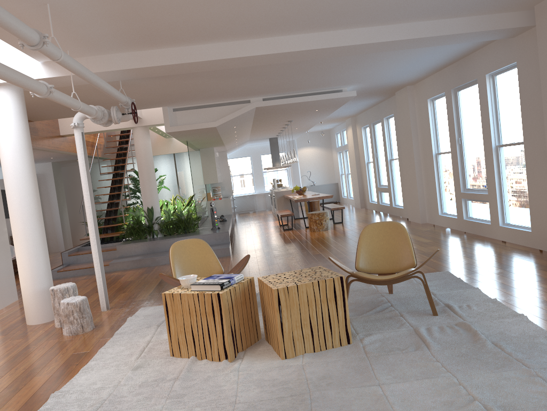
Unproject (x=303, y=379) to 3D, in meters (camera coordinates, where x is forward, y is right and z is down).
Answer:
(3.00, 0.19, 1.10)

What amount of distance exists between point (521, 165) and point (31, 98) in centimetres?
648

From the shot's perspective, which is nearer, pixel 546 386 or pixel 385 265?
pixel 546 386

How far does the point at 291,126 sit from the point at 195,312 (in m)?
9.42

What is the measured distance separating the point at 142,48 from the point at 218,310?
3024mm

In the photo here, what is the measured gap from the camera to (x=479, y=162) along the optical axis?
7.20m

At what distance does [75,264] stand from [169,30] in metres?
5.68

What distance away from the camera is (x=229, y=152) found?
16.7 meters

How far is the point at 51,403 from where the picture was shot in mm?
3115

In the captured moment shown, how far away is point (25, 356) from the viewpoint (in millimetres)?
4179

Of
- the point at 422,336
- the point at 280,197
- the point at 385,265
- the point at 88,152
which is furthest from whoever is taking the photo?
the point at 280,197

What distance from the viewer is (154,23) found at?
428 centimetres

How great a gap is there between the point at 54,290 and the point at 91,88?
2.65 metres

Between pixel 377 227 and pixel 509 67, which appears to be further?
pixel 509 67

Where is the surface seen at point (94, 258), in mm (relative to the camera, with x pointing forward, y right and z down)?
(5406, -2045, 607)

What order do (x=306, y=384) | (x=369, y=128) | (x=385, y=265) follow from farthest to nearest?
(x=369, y=128) > (x=385, y=265) > (x=306, y=384)

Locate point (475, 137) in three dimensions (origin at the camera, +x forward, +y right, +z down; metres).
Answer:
(7.25, 3.09, -1.04)

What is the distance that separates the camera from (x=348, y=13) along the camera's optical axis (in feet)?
15.3

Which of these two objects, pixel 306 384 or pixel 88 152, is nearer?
pixel 306 384

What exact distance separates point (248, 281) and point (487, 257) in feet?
11.4

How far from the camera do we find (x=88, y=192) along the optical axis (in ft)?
17.6

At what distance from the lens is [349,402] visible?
2.65 metres

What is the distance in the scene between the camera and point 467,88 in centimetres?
730
